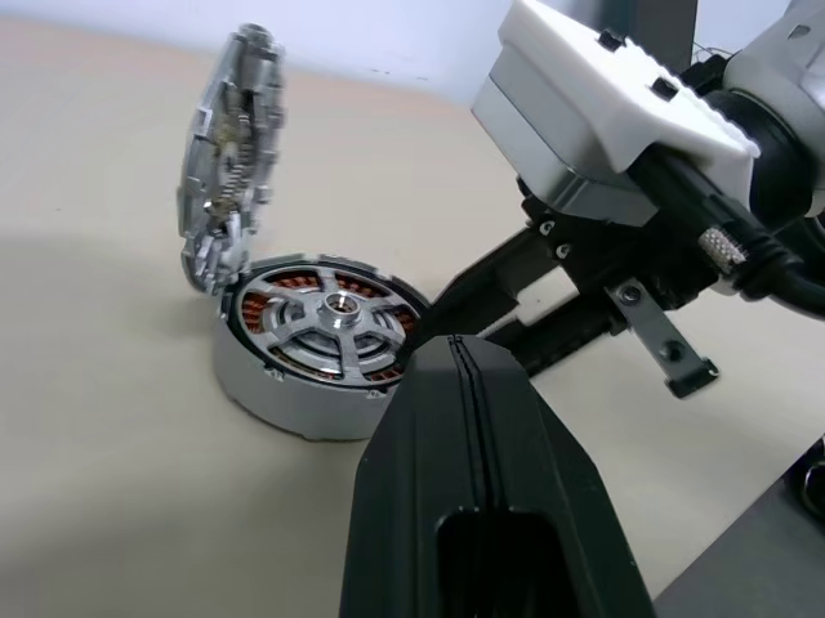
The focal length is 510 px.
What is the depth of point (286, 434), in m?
0.181
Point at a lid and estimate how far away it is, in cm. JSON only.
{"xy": [239, 115], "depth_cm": 15.8}
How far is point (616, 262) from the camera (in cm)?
14.9
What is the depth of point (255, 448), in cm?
17.2
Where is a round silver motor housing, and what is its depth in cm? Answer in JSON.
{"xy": [290, 380], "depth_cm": 17.0}
